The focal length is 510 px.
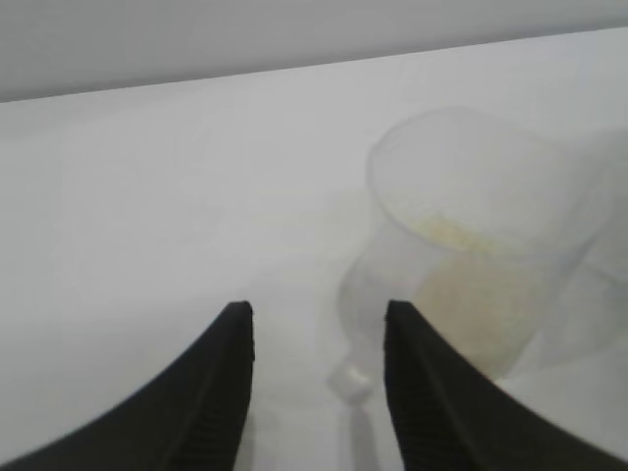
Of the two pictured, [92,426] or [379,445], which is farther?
[379,445]

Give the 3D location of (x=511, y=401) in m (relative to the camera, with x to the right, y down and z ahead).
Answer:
(0.030, 0.028, 0.080)

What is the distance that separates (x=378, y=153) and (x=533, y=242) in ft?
0.319

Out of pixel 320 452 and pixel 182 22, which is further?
pixel 182 22

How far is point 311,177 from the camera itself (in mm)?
274

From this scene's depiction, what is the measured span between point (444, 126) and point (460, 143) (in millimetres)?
19

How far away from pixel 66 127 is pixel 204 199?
4.87 inches

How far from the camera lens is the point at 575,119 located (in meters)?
0.302

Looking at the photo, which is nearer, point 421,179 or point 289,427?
point 289,427

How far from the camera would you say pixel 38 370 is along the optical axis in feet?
0.643

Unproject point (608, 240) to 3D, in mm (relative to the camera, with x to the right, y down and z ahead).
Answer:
(131, 8, 232)

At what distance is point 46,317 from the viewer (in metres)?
0.214

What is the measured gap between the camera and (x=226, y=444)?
0.094m

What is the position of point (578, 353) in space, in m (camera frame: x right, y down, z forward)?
(0.097, 0.049, 0.192)

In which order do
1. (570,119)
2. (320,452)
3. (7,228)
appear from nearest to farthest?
(320,452) → (7,228) → (570,119)

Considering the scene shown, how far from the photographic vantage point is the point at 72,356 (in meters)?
0.200

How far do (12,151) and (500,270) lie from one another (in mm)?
281

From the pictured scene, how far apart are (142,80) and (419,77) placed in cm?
19.7

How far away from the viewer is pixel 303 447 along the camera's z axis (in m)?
0.171

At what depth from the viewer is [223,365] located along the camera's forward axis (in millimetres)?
90

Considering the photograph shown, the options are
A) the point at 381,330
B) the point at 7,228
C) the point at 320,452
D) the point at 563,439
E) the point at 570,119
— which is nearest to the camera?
the point at 563,439

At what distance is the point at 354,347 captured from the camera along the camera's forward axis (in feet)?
0.647

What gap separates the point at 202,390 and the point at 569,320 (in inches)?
6.65
